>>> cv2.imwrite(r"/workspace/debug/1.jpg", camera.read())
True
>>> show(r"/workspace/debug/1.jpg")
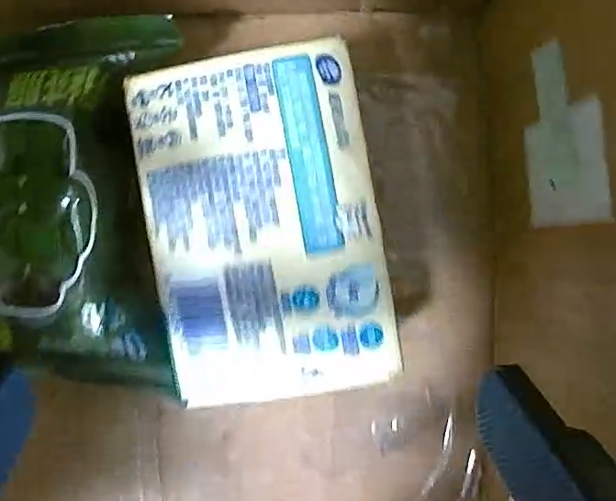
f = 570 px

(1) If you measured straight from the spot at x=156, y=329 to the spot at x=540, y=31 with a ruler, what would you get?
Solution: 135 mm
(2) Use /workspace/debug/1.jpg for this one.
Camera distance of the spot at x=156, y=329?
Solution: 154 mm
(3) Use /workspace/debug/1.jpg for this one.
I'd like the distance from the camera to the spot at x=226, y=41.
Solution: 177 mm
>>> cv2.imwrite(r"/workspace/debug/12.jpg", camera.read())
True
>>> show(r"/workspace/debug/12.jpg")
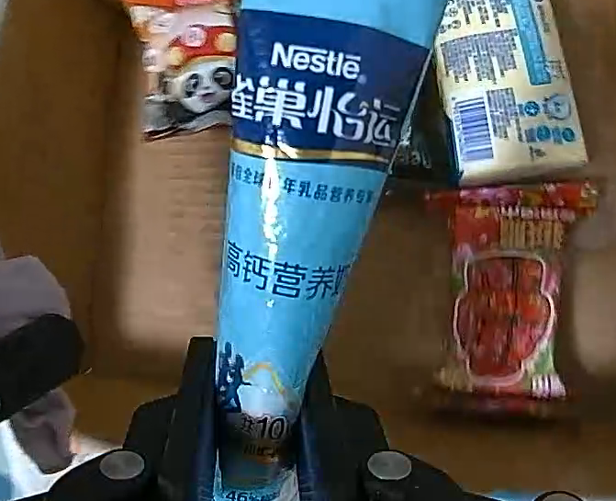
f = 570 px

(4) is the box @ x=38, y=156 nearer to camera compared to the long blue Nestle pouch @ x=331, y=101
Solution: no
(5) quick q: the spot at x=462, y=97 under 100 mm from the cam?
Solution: no
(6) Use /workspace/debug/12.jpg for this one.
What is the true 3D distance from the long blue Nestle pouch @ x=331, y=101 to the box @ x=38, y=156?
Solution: 218 mm
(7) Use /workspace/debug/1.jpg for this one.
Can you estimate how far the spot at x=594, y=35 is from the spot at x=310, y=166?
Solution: 76 mm
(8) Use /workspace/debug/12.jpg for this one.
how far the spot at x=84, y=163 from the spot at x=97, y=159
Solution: 11 mm
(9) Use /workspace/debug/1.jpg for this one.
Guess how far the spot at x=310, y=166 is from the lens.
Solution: 132 mm
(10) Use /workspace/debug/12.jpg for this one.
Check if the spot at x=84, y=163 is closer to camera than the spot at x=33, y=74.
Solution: no
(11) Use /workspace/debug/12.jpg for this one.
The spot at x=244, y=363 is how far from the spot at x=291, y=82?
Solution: 47 mm
